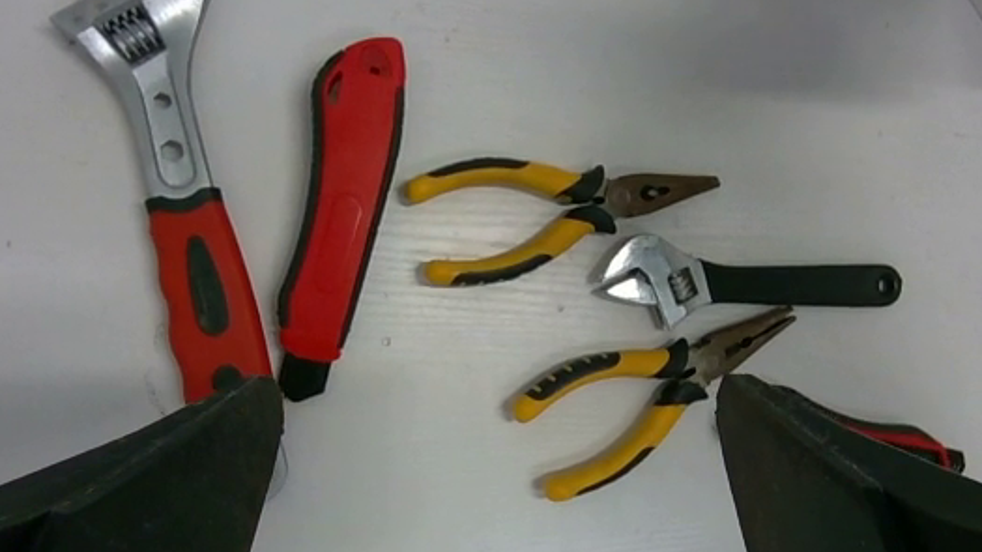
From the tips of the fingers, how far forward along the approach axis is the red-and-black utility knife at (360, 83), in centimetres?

approximately 18.6 cm

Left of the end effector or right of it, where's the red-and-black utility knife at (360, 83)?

left

